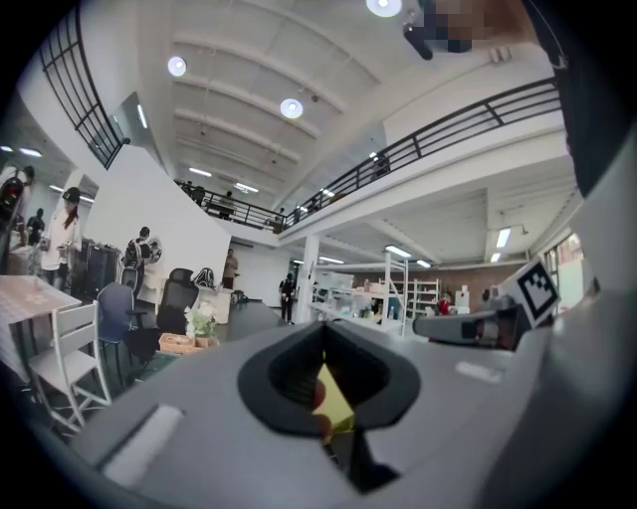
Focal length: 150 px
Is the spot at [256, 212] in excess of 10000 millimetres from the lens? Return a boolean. false
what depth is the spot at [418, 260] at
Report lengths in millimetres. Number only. 4827
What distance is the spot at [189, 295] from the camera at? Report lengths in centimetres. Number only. 116.0
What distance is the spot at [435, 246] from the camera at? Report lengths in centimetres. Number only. 396.8
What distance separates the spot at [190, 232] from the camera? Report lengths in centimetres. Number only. 268.0
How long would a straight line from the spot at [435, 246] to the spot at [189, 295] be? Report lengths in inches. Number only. 221.7
